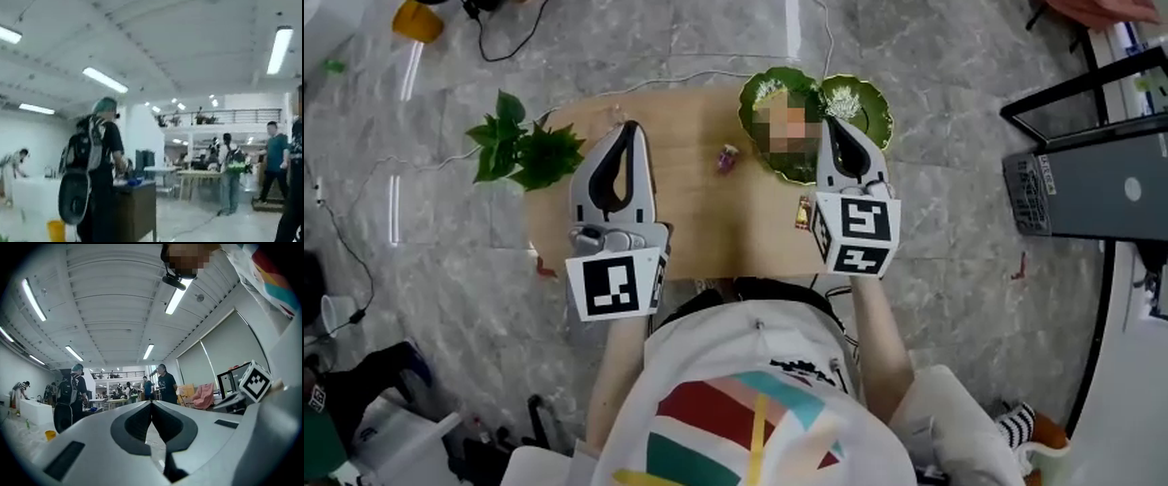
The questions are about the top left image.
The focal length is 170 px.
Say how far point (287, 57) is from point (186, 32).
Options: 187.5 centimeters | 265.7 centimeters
187.5 centimeters

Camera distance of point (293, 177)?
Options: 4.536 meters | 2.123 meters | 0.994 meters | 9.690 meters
0.994 meters

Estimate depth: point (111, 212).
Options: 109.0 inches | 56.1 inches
56.1 inches

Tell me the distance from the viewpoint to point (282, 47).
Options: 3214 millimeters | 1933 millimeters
1933 millimeters

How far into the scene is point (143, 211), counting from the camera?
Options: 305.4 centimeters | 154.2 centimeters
154.2 centimeters

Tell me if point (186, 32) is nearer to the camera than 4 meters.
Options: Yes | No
Yes

